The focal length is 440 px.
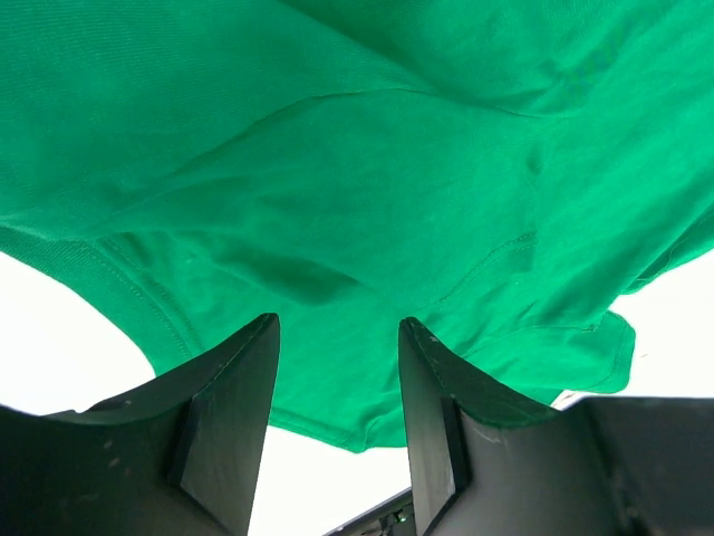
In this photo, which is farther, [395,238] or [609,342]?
[609,342]

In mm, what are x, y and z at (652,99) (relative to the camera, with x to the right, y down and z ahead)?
(136, -80, 195)

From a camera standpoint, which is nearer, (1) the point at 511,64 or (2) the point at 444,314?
(1) the point at 511,64

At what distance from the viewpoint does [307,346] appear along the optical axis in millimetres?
242

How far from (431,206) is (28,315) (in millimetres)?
185

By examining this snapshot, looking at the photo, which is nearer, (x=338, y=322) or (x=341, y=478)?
(x=338, y=322)

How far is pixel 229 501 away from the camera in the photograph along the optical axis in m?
0.09

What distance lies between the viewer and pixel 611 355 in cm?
29.9

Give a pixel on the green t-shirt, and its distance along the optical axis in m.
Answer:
[368, 168], 0.176 m

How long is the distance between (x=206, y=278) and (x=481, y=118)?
0.14 metres

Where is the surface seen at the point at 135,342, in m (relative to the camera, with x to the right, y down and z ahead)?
(-0.105, 0.032, 0.209)

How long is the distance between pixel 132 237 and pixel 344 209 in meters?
0.09

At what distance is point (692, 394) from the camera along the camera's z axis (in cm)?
45.0

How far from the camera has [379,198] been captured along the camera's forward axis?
189 mm

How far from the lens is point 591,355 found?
28.9 centimetres

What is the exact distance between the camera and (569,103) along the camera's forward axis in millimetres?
181

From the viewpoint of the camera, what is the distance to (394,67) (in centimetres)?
15.1

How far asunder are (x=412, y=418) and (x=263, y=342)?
46mm
